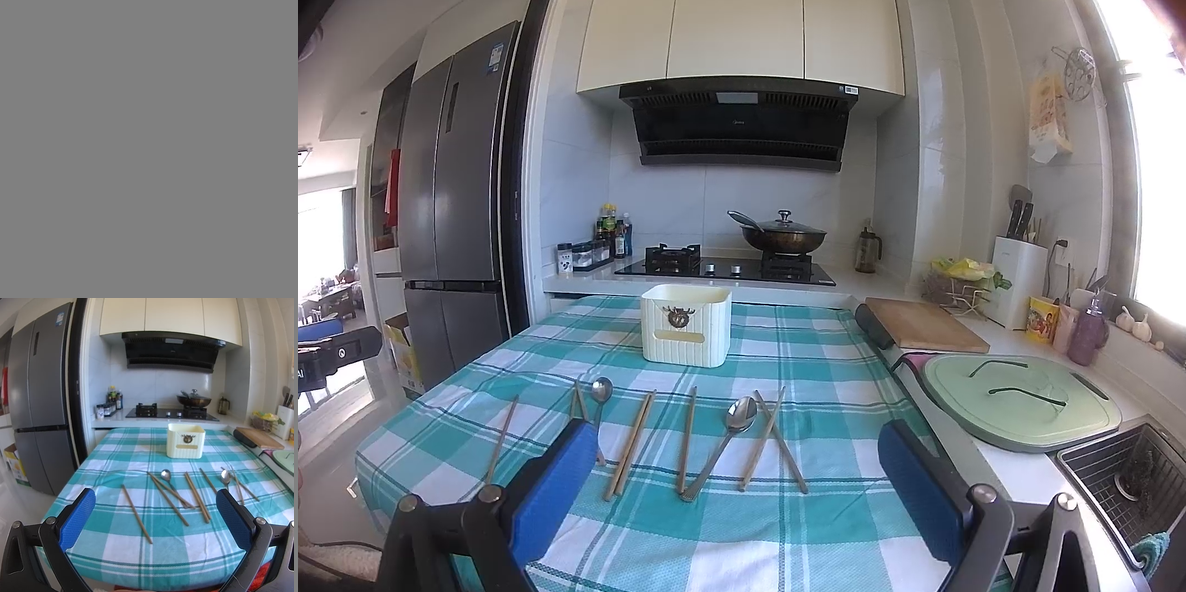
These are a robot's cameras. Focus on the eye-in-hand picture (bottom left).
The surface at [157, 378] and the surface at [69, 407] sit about 918 millimetres from each other.
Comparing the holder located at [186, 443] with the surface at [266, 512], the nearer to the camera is the surface at [266, 512].
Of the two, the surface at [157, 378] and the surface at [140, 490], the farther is the surface at [157, 378].
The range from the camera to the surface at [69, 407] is 885 millimetres.
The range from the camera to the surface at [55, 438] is 995 millimetres.
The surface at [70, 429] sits 958 millimetres from the camera.
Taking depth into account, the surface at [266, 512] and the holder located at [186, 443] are 414 millimetres apart.
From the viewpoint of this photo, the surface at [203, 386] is 1372 millimetres away.
